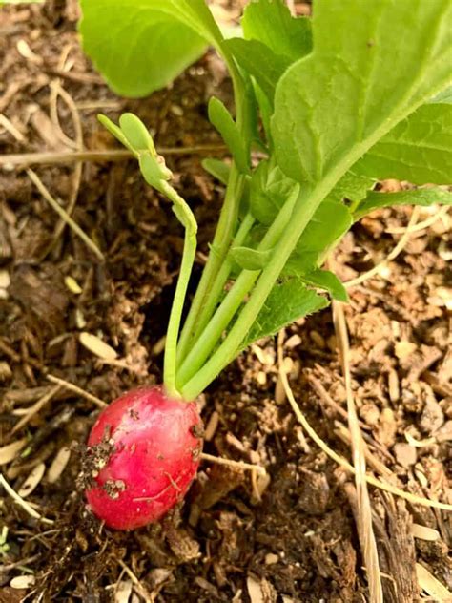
Prompt: Set the gripper width for the radish: how wide is it? Round it.
Response: 2 cm.

Prompt: How far does the radish lie from the point of view of this shot? Round it.
Response: 24 cm.

Prompt: How far is the leaf stem near column 223, row 218 to the radish near column 142, row 457? Round it.
Response: 5 cm.

